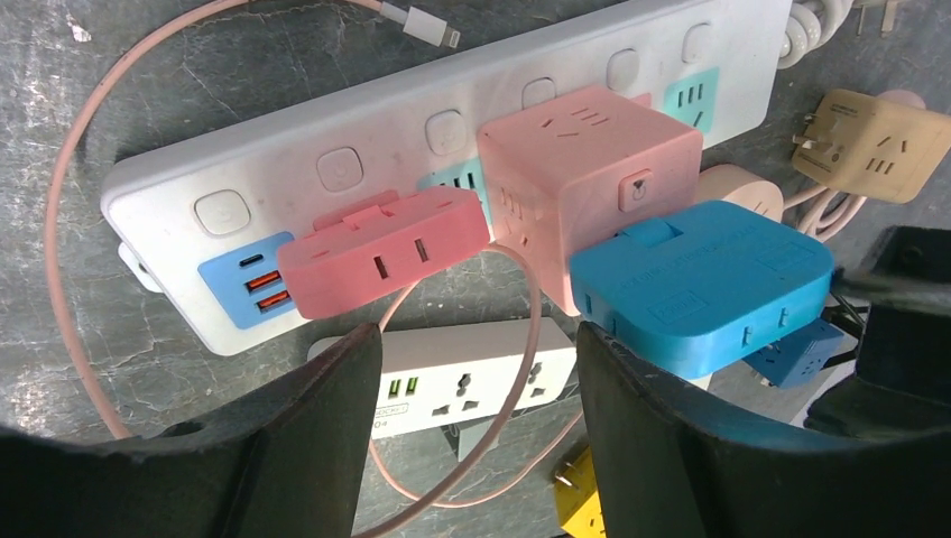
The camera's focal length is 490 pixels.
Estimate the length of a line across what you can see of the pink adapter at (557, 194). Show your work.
Actual span ≈ 7.6 cm
Opposite edges: (505, 245), (647, 107)
Span in the image = √((647 − 505)² + (245 − 107)²) = 198 px
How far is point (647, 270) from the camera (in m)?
0.15
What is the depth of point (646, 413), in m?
0.08
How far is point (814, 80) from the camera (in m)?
0.32
